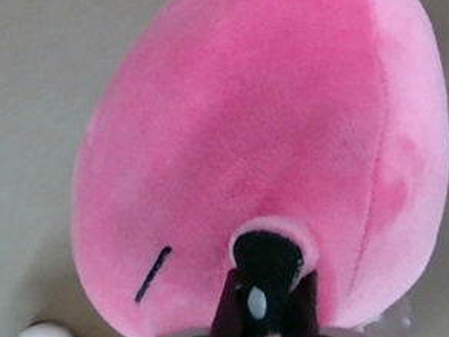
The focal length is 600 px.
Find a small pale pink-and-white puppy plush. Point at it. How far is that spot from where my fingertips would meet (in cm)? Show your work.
Where the fingertips would meet: pixel (271, 300), depth ~ 16.4 cm
Small pale pink-and-white puppy plush: pixel (279, 100), depth ~ 16.4 cm
Forward = object depth - fingertip depth = 16.4 - 16.4 = 0.0 cm
Right of the fingertips ~ 0.2 cm
Down from the fingertips ~ -5.5 cm
Total distance = sqrt(forward**2 + right**2 + down**2) = sqrt(0.0**2 + 0.2**2 + (-5.5)**2) = 5.5 cm
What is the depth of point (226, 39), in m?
0.17
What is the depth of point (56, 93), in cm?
40.3
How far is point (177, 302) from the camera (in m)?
0.17
